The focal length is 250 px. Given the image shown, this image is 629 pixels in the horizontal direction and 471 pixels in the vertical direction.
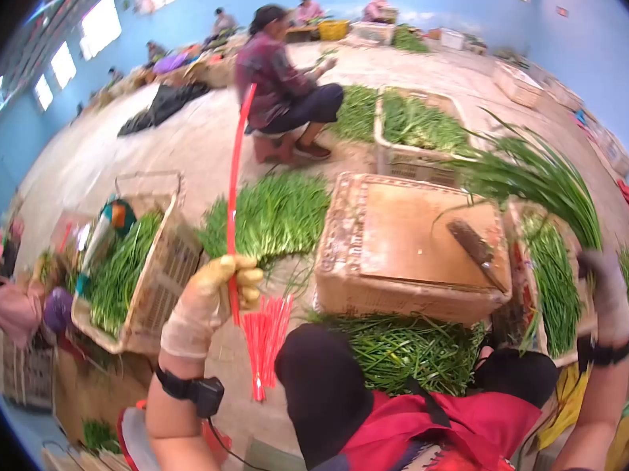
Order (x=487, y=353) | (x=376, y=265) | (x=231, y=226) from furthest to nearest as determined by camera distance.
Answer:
1. (x=487, y=353)
2. (x=376, y=265)
3. (x=231, y=226)

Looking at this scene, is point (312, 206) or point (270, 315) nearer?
point (270, 315)

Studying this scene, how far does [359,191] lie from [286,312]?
1.778 ft

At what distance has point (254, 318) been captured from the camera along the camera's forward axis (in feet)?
3.024

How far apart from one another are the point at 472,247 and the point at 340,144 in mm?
1097

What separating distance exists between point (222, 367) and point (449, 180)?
4.377ft

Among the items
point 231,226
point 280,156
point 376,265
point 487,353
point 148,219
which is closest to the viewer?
point 231,226

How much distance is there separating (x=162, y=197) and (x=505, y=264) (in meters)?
1.310

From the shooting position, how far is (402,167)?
98.0cm

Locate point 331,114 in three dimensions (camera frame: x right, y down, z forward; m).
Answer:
(0.082, -0.647, 1.193)

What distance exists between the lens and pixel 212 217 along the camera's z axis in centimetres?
113.3

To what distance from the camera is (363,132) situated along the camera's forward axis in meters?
1.486

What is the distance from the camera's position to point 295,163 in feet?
4.559

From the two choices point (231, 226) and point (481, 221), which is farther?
point (481, 221)

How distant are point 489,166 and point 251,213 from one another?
3.351ft

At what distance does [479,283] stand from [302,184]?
38.71 inches

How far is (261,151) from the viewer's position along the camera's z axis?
133.5cm

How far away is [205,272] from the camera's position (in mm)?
301

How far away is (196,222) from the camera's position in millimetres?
1227

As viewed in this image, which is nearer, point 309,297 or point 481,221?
point 481,221

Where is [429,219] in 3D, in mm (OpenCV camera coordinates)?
(335, -49, 659)

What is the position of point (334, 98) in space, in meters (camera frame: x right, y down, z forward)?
(0.091, -0.705, 1.117)

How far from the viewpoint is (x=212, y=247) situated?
3.674 feet
